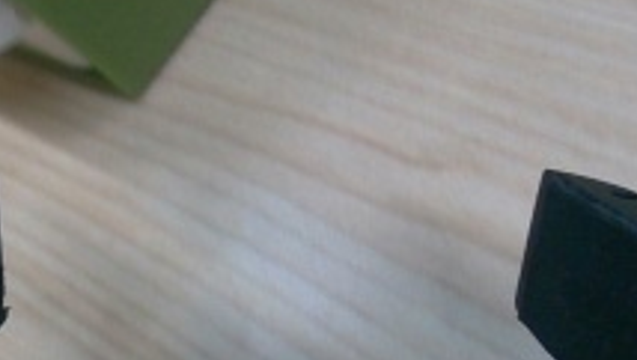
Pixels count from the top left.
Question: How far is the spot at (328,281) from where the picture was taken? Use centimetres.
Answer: 14.4

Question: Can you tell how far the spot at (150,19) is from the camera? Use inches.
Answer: 6.3

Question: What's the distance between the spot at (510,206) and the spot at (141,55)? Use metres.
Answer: 0.096

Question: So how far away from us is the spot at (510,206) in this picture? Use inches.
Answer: 6.2

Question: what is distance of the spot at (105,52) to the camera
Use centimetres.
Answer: 14.4

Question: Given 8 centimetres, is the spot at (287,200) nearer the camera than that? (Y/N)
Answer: N

